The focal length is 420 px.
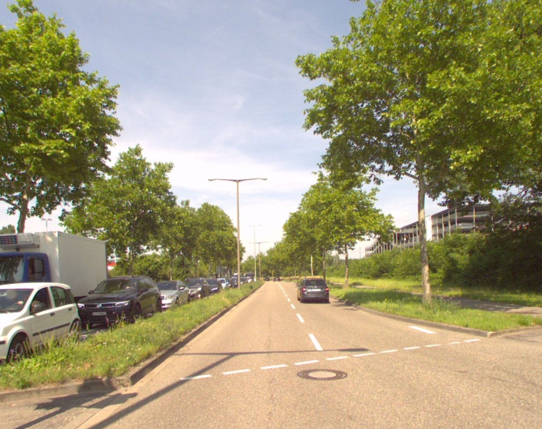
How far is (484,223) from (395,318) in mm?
11975

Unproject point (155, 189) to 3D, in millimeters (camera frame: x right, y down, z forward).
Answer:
(-9175, -1869, 33262)

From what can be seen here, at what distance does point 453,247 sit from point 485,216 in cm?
2169

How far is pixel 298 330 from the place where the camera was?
11018 millimetres

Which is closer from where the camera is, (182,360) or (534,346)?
(182,360)

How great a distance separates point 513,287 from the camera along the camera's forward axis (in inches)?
1088

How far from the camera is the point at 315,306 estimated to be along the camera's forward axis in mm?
20446

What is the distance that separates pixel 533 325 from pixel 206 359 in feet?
30.3

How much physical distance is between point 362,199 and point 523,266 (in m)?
12.4

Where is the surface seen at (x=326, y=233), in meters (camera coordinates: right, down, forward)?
(5.09, 1.89, 38.98)

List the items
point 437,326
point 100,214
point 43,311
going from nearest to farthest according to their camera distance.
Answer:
point 43,311, point 437,326, point 100,214

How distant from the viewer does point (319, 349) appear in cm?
808

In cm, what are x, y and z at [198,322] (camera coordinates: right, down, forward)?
(-207, 302, 1138)

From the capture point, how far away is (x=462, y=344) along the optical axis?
872 centimetres

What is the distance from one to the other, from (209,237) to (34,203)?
145ft

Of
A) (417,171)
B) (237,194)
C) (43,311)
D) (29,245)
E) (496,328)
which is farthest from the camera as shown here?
(237,194)

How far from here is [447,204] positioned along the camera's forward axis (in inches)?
1192

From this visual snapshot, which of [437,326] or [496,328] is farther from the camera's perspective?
[437,326]

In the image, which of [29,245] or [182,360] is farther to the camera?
[29,245]

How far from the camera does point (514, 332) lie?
33.6ft

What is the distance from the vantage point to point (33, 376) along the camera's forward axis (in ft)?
16.7

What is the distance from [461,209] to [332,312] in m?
15.7

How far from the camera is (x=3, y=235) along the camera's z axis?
14006 mm
